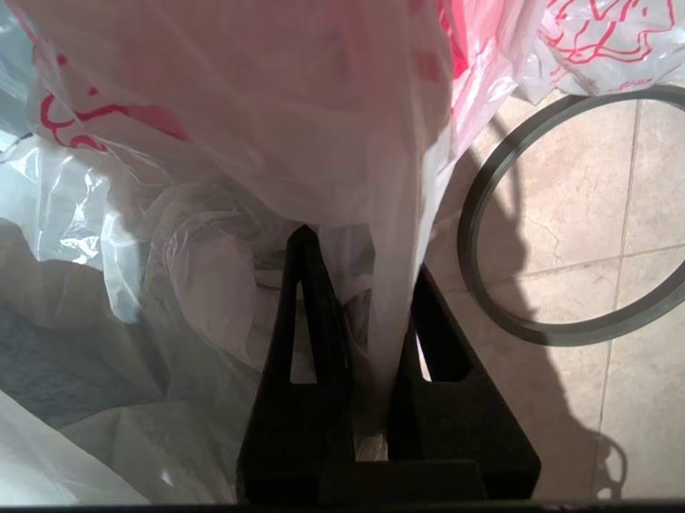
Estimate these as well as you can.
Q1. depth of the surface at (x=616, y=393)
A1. The camera is 0.541 m from the surface at (x=616, y=393).

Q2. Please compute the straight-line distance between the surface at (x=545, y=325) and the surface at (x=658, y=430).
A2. approx 0.246 m

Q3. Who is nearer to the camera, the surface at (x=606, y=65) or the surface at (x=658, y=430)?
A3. That's the surface at (x=606, y=65).

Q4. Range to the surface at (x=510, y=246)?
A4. That's 0.436 m.

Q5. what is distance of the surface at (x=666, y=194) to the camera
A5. Roughly 0.429 m from the viewpoint.

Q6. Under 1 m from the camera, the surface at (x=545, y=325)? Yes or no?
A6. Yes.

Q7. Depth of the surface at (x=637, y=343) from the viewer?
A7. The camera is 0.510 m from the surface at (x=637, y=343).

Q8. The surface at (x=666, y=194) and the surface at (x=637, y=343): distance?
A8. My estimate is 0.171 m.

